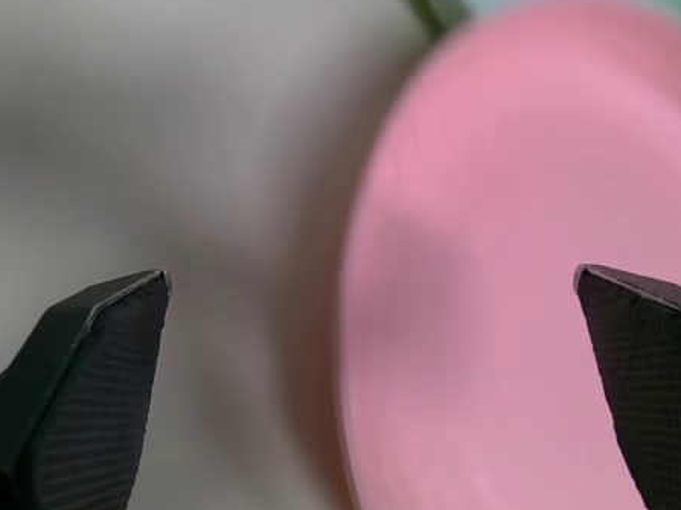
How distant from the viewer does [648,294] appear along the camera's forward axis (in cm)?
8.3

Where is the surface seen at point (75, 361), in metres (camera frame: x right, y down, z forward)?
(-0.030, 0.012, 0.066)

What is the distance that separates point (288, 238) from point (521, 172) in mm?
82

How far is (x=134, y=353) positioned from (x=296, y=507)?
0.068 m

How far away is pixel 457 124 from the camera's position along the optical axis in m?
0.171

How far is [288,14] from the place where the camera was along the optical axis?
178mm

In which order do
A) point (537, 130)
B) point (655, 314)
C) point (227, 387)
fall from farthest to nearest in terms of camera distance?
point (537, 130) → point (227, 387) → point (655, 314)

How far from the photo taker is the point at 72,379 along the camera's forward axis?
0.211 ft

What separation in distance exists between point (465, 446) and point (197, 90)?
116 mm

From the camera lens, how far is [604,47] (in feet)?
0.675

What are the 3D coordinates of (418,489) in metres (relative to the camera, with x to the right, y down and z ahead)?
(0.019, 0.056, 0.146)

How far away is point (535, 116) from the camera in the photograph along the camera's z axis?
0.639 ft

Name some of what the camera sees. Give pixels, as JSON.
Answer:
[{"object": "pink plate", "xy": [553, 323]}]

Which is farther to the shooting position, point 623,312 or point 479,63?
point 479,63

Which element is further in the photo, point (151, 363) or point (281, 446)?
point (281, 446)

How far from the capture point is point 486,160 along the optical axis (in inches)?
7.10

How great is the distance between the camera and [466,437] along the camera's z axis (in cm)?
15.7
